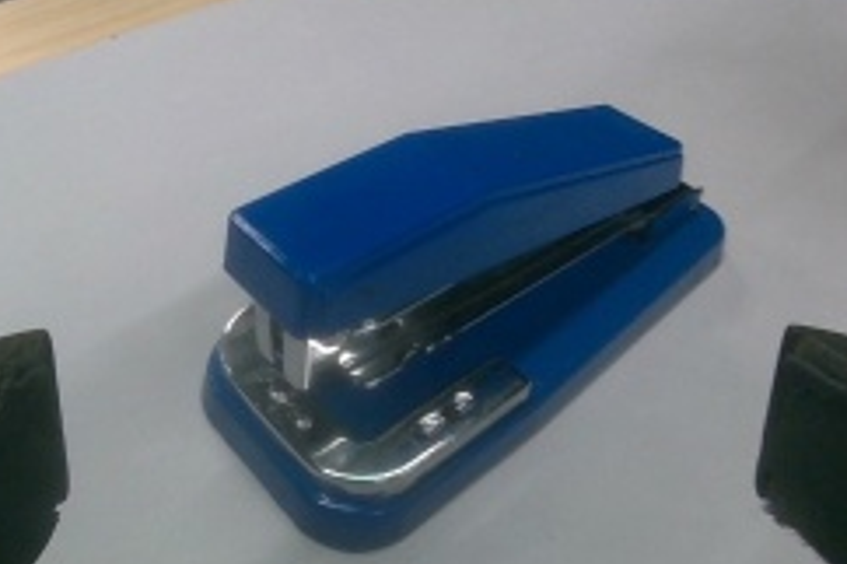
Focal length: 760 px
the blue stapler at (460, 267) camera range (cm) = 14
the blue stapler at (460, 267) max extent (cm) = 12
